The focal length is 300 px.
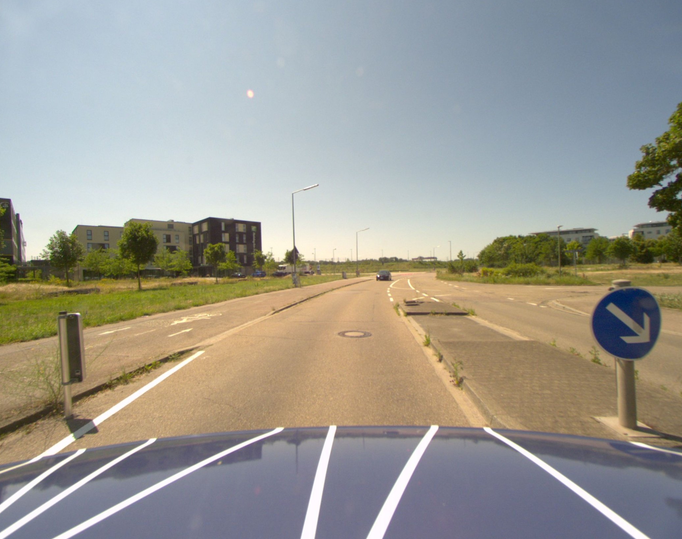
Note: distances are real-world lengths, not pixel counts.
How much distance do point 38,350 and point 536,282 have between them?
32577 mm

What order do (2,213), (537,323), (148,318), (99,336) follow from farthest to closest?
(2,213) > (148,318) > (537,323) > (99,336)

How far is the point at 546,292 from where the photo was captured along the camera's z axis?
20.0 meters

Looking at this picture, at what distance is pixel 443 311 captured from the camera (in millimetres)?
11082

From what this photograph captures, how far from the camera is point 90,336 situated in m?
7.58

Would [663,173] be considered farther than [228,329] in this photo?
Yes

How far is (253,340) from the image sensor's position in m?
7.13

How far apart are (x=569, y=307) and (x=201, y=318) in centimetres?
1385

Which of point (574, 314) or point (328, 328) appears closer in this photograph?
point (328, 328)

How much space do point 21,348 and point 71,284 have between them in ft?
112

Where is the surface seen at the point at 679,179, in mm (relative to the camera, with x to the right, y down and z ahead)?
(15056, -3970, 13880)

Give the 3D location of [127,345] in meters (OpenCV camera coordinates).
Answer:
(-4.78, 1.71, 6.57)

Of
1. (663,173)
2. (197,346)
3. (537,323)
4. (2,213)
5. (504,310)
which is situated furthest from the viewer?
(2,213)

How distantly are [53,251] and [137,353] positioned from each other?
39.7 m

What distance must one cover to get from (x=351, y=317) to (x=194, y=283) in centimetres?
3013

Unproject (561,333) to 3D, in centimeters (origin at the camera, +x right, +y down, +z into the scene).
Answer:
(566, 164, 785)

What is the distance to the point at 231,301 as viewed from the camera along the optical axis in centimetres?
1574

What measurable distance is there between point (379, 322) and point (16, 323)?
462 inches

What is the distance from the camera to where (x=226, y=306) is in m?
13.6

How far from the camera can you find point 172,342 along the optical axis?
6908mm

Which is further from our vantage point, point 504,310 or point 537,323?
point 504,310

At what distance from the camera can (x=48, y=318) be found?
414 inches

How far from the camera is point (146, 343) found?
6.69 m
